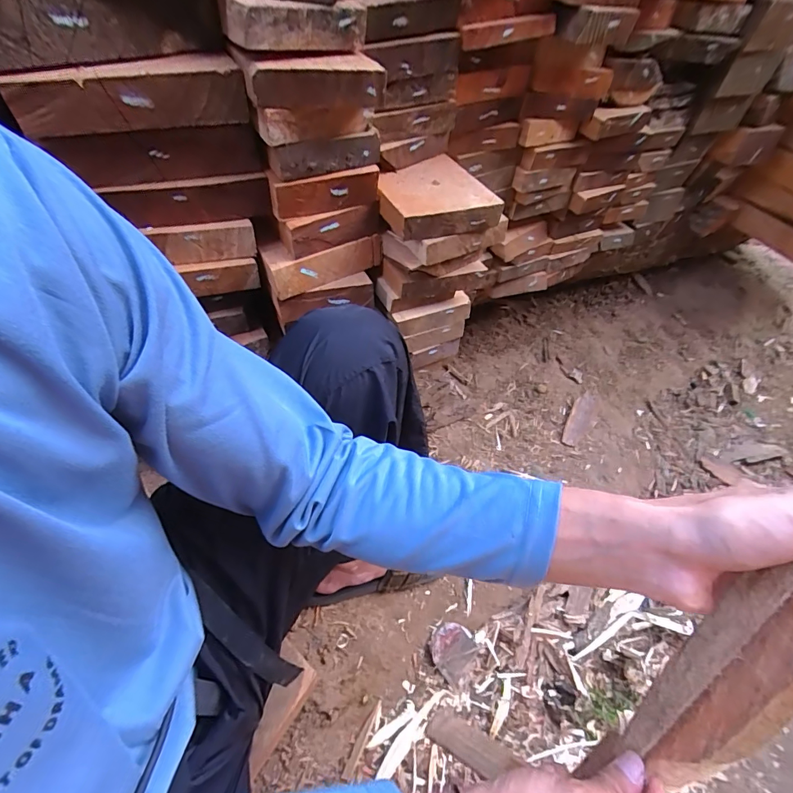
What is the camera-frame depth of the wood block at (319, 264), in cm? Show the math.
Edge pixels: (265, 276), (379, 242)
Real size across the line of sight ≈ 14.9 cm
Size in pixels = √((379 − 265)² + (276 − 242)²) = 119 px
Focal length ≈ 410 px
Depth = focal length × real size / size in pixels = 410 × 14.9 / 119 = 51.3 cm
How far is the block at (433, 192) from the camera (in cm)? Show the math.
Edge pixels: (379, 201), (502, 201)
Real size across the line of sight ≈ 15.1 cm
Size in pixels = 502 − 379 = 123 px
Depth = focal length × real size / size in pixels = 410 × 15.1 / 123 = 50.3 cm
